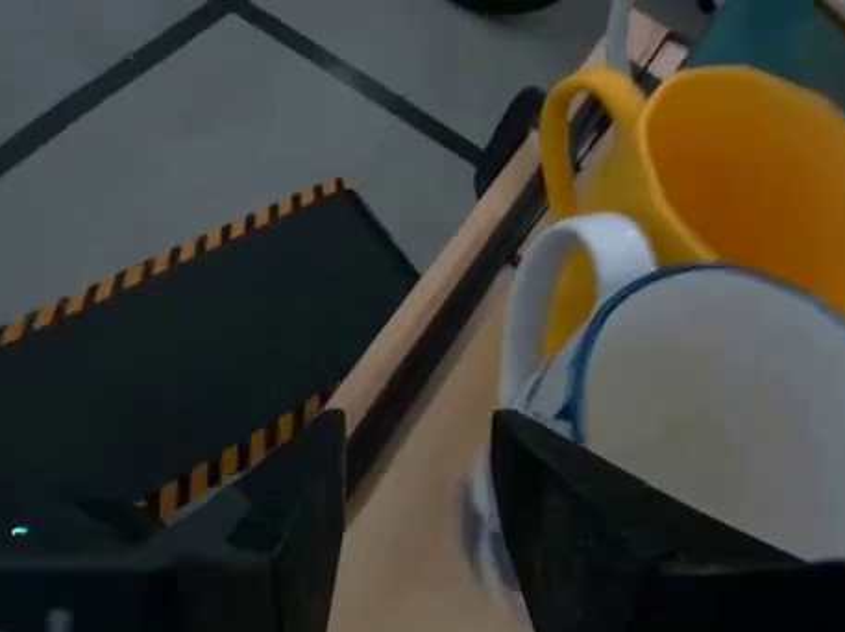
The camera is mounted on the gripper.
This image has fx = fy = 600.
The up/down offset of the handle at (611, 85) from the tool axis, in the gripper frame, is 0.066 meters up.
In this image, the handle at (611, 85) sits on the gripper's right.
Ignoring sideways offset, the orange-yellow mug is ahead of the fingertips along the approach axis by 0.110 meters.
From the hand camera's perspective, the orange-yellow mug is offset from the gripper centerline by 0.036 meters up.
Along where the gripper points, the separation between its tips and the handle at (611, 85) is 0.104 meters.
